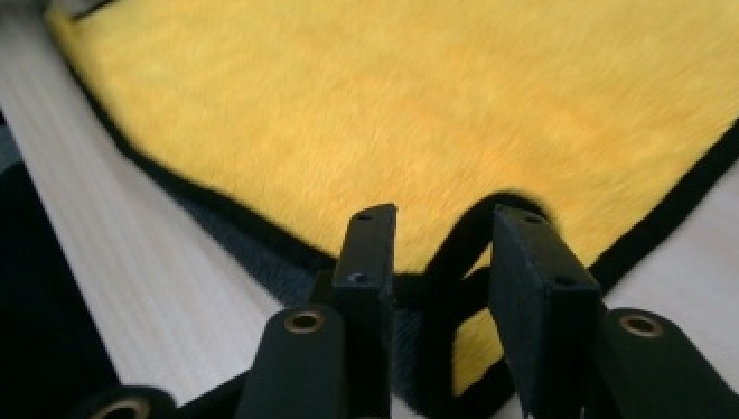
### Find the depth of point (569,151).
~18.4 cm.

### how far away is point (431,187) from point (688,227)
~9.1 cm.

### Does point (688,227) appear deeper in the image than point (39,157)?
No.

